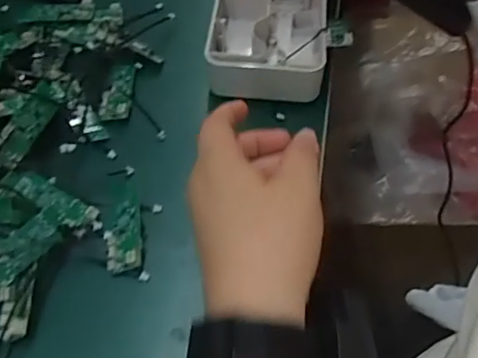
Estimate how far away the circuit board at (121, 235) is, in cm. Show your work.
Endpoints: (126, 185), (135, 273)
True size ≈ 6.4 cm
Size in the image = √((135 − 126)² + (273 − 185)²) = 88 px
Focal length ≈ 540 px
Depth = focal length × true size / size in the image = 540 × 6.4 / 88 = 39.3 cm
